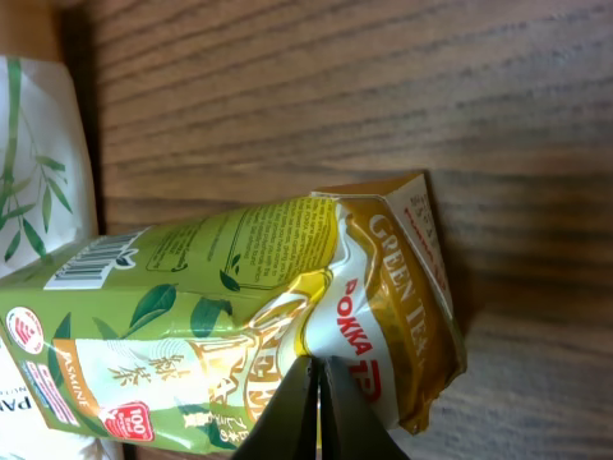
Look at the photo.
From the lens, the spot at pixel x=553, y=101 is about 9.9 cm away.
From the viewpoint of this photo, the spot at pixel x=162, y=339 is 10.3 cm away.
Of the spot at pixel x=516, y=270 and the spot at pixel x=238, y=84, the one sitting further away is the spot at pixel x=238, y=84.
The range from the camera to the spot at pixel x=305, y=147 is 12.8 cm.
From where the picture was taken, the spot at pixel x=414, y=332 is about 8.8 cm away.
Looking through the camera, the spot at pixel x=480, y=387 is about 11.6 cm away.
